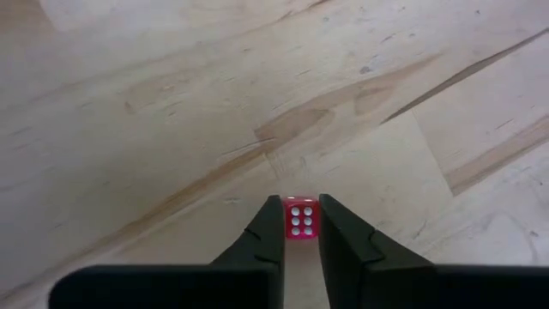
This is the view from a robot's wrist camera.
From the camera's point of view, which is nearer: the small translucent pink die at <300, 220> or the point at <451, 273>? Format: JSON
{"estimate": "point at <451, 273>"}
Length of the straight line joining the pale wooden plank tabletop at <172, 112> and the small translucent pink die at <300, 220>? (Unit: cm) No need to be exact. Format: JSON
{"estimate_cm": 6}
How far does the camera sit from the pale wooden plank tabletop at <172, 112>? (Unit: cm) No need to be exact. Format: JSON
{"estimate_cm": 11}
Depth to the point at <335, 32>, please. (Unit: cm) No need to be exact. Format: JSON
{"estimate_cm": 11}
